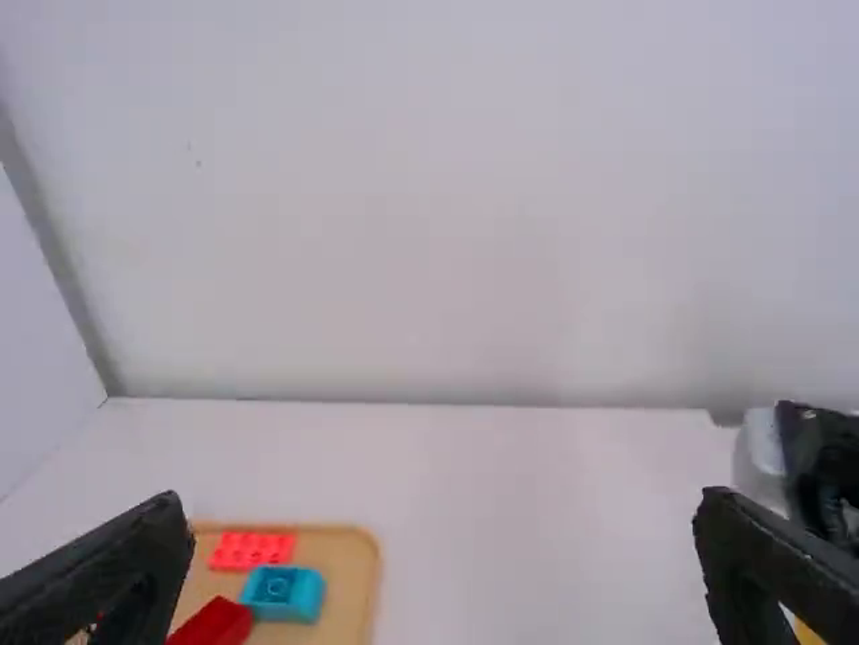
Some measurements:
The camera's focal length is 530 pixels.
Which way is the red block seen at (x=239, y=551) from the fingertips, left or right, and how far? 0.167 m left.
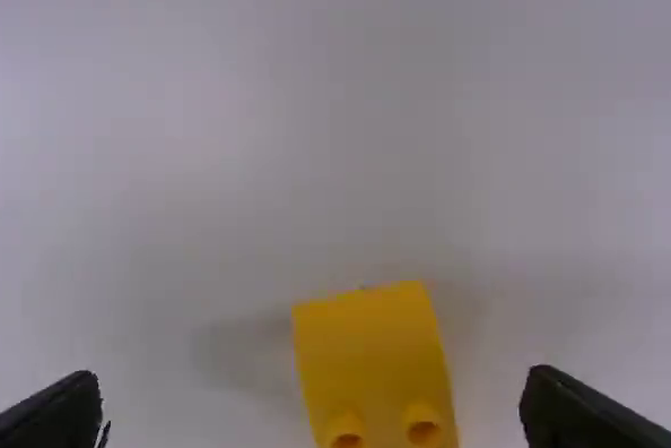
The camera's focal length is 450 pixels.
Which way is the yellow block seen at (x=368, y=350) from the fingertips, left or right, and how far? 0.011 m right.
